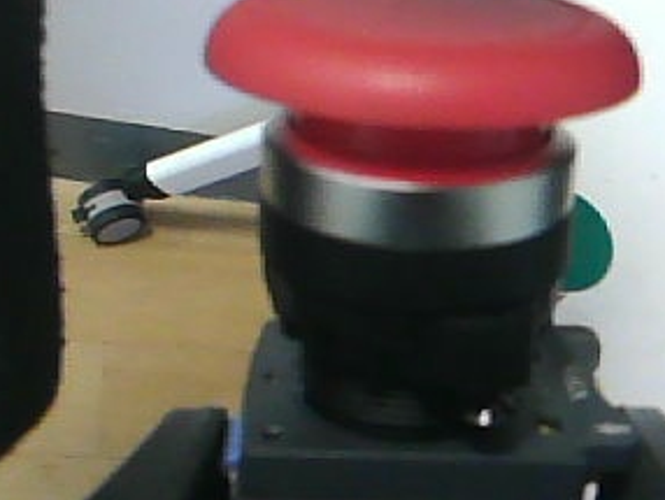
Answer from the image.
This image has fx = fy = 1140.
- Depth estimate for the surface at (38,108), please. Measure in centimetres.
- About 10.7 cm
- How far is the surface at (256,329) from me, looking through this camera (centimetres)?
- About 130.5 cm
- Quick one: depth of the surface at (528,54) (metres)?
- About 0.091 m
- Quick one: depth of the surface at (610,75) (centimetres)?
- About 9.3 cm
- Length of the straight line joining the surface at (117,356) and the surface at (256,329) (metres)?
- About 0.158 m
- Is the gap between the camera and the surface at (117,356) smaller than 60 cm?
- Nope
